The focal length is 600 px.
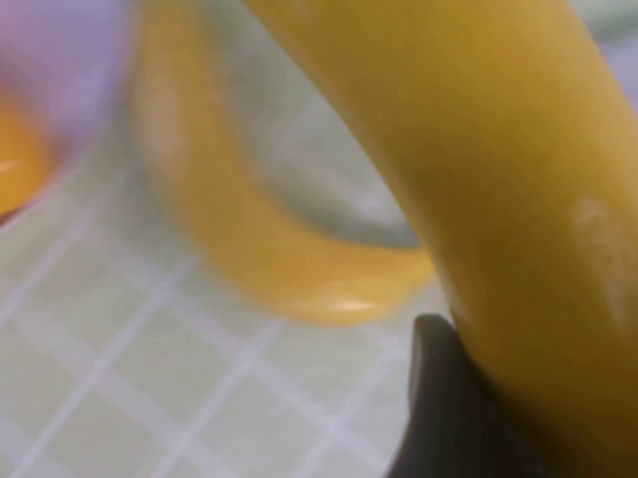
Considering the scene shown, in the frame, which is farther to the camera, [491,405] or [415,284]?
[415,284]

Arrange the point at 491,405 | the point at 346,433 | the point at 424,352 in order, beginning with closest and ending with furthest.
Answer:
the point at 491,405 < the point at 424,352 < the point at 346,433

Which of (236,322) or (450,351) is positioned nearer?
(450,351)

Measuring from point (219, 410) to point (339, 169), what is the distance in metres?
0.115

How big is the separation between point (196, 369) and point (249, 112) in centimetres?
11.5

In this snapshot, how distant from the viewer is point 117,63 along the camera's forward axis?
25.8 centimetres

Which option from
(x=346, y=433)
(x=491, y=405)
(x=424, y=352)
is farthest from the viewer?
(x=346, y=433)

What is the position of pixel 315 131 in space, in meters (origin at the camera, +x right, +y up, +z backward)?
(0.002, 0.051, -0.267)

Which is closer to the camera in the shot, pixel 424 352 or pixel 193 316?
pixel 424 352

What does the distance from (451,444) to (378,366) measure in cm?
18.3

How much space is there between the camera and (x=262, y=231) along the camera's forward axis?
258mm

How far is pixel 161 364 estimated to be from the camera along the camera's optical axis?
25.1cm

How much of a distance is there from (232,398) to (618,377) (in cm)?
19.4

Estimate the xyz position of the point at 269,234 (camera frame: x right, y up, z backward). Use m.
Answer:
(-0.018, 0.005, -0.258)

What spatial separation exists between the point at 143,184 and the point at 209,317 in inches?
2.55

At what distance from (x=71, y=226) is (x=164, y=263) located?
0.140 ft

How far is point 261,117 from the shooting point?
267mm

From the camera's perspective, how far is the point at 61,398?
0.247 m

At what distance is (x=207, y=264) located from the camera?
25.8 cm

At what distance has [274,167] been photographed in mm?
264

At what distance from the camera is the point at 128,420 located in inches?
9.72

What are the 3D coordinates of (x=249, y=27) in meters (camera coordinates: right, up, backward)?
(-0.027, 0.099, -0.273)

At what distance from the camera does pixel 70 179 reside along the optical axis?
26.0 cm
